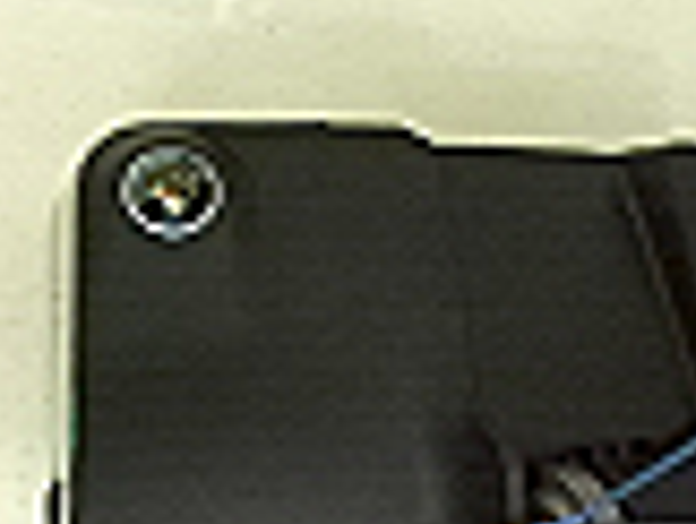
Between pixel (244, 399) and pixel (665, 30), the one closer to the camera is pixel (244, 399).
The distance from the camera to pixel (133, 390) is 450 mm.
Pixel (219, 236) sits 483 mm from the camera.
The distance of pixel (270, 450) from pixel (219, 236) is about 130 mm.
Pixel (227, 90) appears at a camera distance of 827 mm.
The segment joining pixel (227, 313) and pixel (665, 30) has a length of 782 mm.
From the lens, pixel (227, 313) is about 470 mm away.
